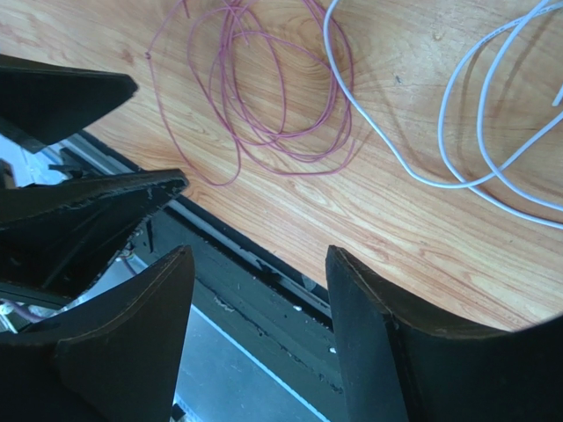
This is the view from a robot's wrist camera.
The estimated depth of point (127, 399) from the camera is 7.6 centimeters.
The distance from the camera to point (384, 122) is 19.3 centimeters.
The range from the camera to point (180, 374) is 62.0 centimeters.
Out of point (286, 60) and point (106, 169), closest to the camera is point (286, 60).
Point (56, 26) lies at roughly 37.0 centimeters from the camera.
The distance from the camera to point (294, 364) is 35.5 centimeters.
